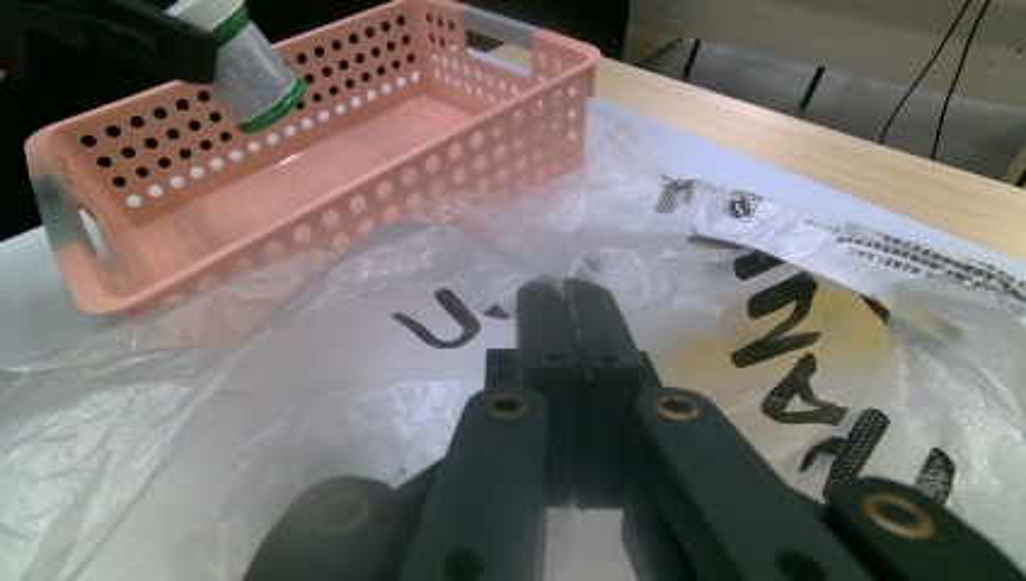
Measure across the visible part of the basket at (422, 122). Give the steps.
Real size ≈ 30.0 cm
Edge pixels: (48, 227), (596, 52)
Size in pixels = sqrt((596 - 48)^2 + (227 - 52)^2) = 575 px
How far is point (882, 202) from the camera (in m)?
0.347
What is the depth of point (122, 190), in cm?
36.3
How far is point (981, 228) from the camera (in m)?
0.319
